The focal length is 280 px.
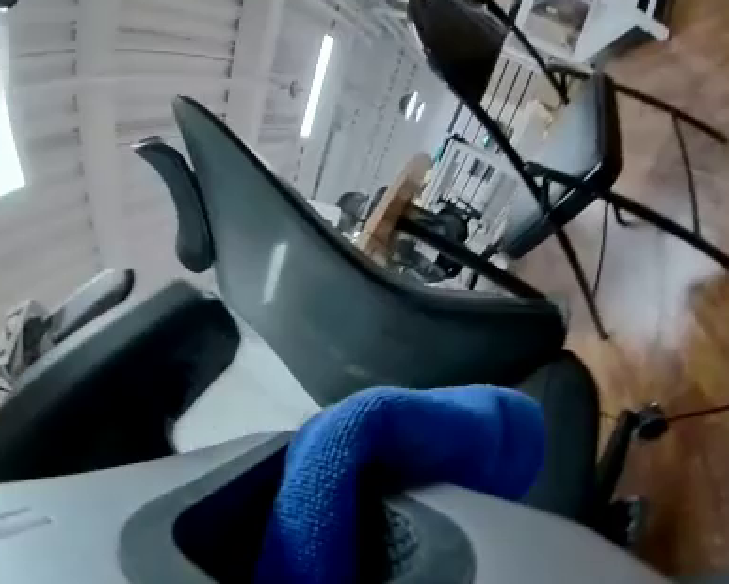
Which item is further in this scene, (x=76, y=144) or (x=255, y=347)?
(x=255, y=347)

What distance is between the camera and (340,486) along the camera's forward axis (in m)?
0.074

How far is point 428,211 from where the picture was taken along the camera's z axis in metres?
1.742

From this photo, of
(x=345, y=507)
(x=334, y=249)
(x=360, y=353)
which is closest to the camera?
(x=345, y=507)

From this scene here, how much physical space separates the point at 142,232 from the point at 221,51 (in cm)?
193.8

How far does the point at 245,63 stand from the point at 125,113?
125.9 centimetres

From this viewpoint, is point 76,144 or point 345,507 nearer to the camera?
point 345,507

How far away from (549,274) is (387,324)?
1272 mm

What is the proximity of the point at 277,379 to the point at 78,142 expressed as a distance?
403.0 cm

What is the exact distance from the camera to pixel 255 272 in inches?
17.79

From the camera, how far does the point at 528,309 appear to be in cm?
21.3

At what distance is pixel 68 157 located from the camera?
121.6cm

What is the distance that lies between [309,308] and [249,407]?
4.344m

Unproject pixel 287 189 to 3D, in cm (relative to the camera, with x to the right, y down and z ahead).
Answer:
(-7.6, -10.6, 27.2)

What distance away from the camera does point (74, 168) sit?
1.297 m

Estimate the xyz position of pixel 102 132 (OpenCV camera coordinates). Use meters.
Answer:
(-1.618, -1.062, 1.199)

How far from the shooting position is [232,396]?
3.963m

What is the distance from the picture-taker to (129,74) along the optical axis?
1.328 metres

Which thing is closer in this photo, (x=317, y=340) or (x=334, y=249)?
(x=334, y=249)

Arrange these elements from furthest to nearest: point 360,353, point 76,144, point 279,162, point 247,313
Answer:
1. point 279,162
2. point 76,144
3. point 247,313
4. point 360,353

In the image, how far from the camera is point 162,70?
1.569 m

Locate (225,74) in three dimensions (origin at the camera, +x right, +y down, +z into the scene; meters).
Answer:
(-1.272, -2.181, 2.174)

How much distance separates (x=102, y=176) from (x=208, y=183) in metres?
1.886
